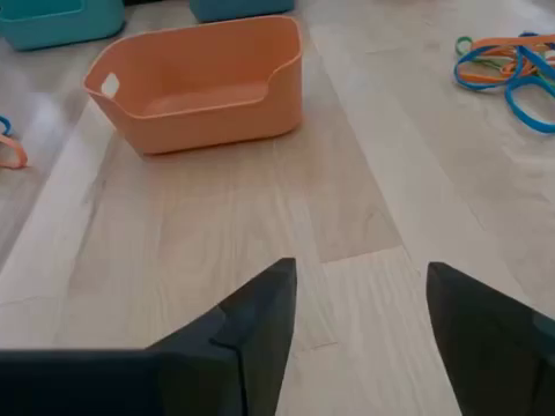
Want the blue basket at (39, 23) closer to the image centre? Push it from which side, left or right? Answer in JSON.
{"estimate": "left"}
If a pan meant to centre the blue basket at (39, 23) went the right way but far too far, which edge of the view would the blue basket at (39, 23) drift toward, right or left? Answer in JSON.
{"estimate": "right"}
